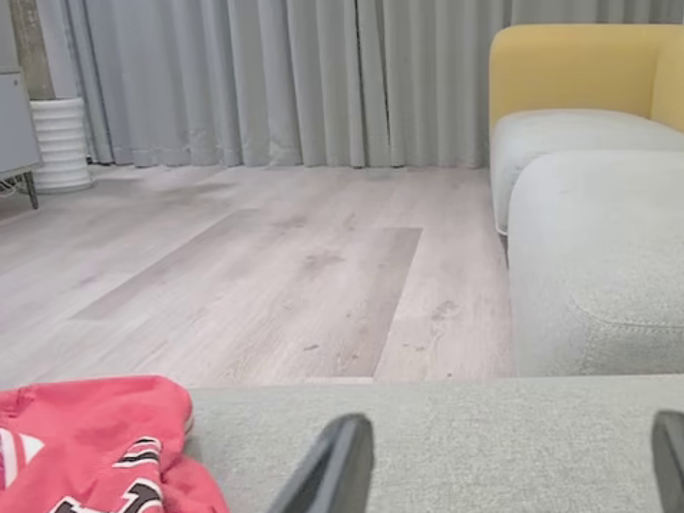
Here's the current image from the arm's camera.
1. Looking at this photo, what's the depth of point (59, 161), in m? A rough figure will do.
roughly 3.27 meters
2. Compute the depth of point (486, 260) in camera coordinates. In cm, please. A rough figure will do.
roughly 204 centimeters
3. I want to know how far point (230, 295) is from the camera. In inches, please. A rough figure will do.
roughly 73 inches
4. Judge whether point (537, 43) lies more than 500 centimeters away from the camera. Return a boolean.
false
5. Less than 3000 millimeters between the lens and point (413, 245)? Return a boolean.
true
